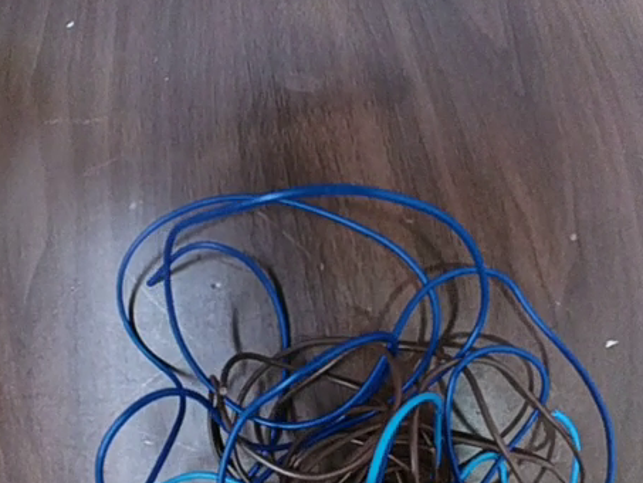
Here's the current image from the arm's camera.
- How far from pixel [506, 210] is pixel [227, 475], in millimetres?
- 123 mm.
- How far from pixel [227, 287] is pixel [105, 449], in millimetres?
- 71 mm.
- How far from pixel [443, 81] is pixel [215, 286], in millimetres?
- 105 mm.
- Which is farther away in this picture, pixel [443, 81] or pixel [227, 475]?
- Pixel [443, 81].
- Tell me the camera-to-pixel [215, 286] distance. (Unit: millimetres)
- 151 mm.
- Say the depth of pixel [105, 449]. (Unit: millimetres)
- 142 mm.
